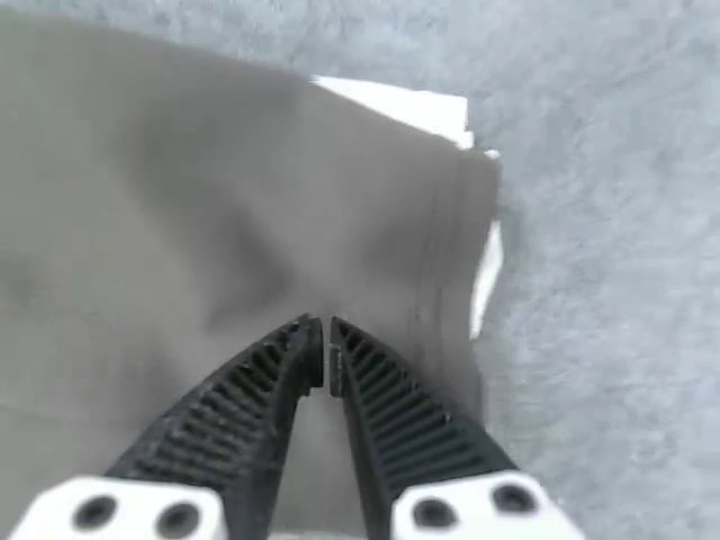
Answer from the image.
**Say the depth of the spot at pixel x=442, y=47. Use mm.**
190 mm

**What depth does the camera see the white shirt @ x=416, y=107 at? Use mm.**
190 mm

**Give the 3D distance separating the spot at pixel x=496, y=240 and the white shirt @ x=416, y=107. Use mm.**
61 mm

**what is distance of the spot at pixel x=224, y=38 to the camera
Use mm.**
180 mm

